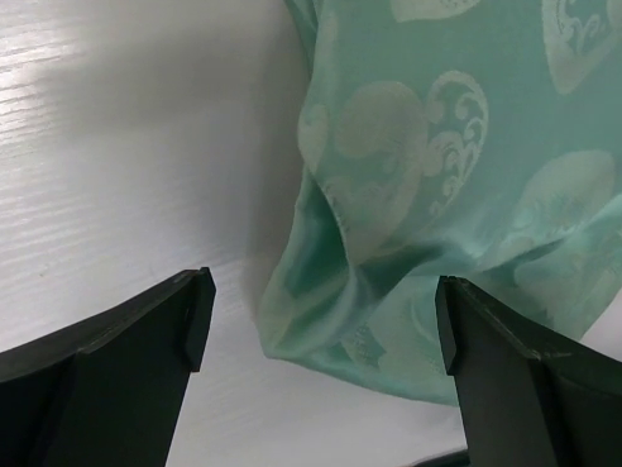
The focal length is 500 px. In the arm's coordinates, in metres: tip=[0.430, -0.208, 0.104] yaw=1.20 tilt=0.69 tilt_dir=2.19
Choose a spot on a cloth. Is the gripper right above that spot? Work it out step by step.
Cloth: at (481, 137)
Spot straight below the gripper: (251, 213)
Gap right in the picture: about 0.051 m
Gap up in the picture: about 0.042 m
Picture right, in the arm's axes = (cos(yaw), sin(yaw)) = (cos(1.20), sin(1.20)) = (0.362, 0.932)
Picture up, in the arm's axes = (-sin(yaw), cos(yaw)) = (-0.932, 0.362)
Move = gap right * picture right + gap up * picture up = 0.051 * (0.362, 0.932) + 0.042 * (-0.932, 0.362) = (-0.021, 0.063) m
New position = tip + move = (0.430, -0.208) + (-0.021, 0.063) = (0.409, -0.145) m
Length of the move = sqrt((-0.021)^2 + 0.063^2) = 0.066 m
Lined up (within 0.02 m)? 0.066 >= 0.02, so no
